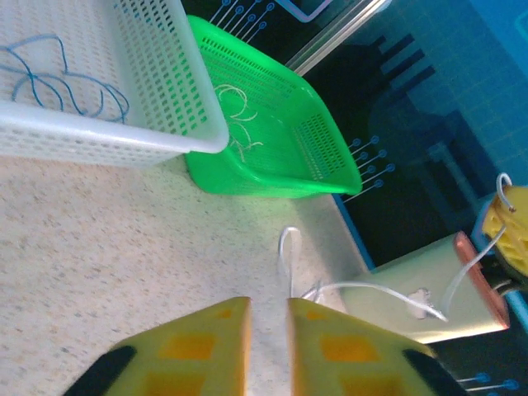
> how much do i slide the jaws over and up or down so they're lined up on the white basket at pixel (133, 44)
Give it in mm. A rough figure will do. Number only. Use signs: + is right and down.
-179, -61
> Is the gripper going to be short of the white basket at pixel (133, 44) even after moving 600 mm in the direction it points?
No
